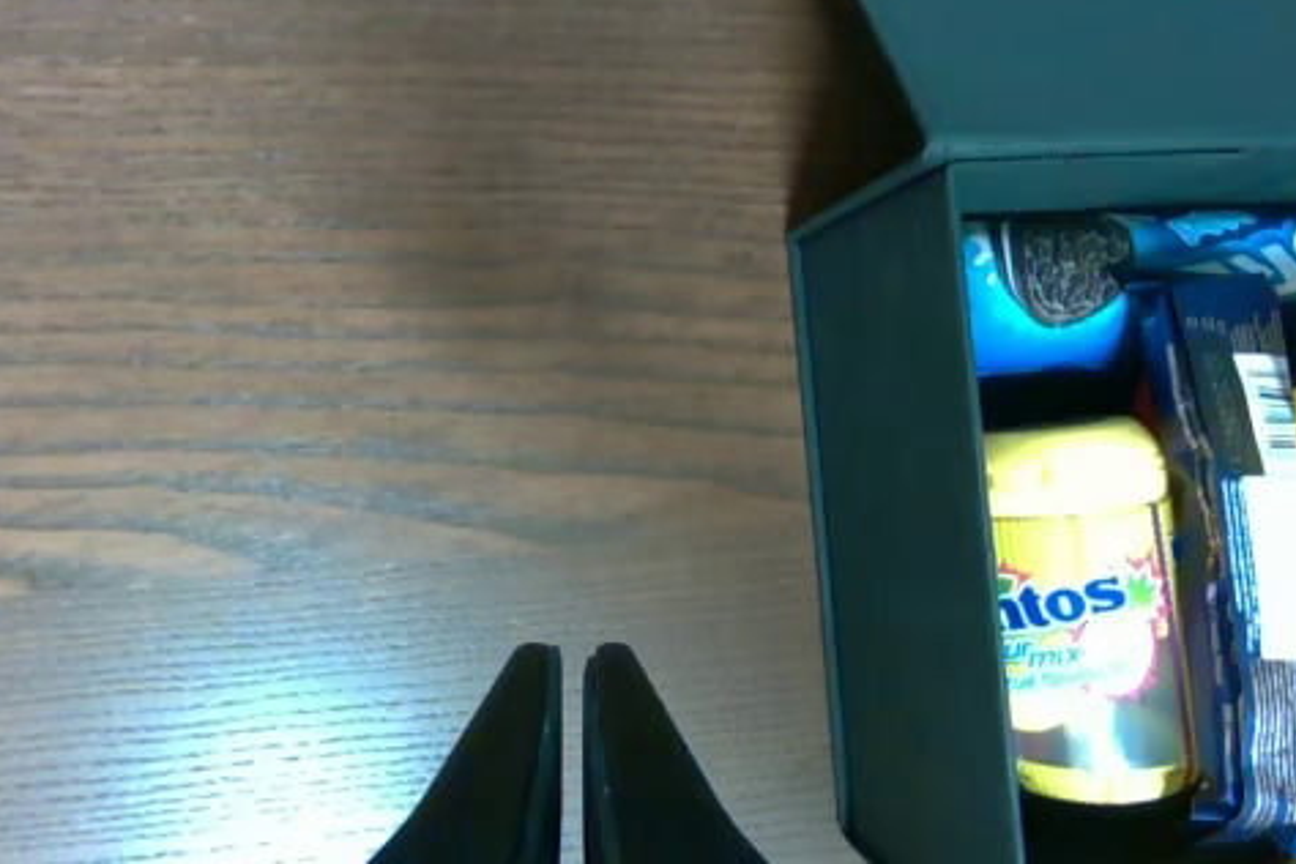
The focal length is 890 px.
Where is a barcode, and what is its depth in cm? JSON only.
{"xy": [1261, 370], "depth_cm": 21.4}
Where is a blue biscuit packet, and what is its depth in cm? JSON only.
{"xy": [1280, 794], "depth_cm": 19.5}
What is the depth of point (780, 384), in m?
0.27
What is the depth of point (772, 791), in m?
0.26
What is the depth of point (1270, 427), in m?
0.21
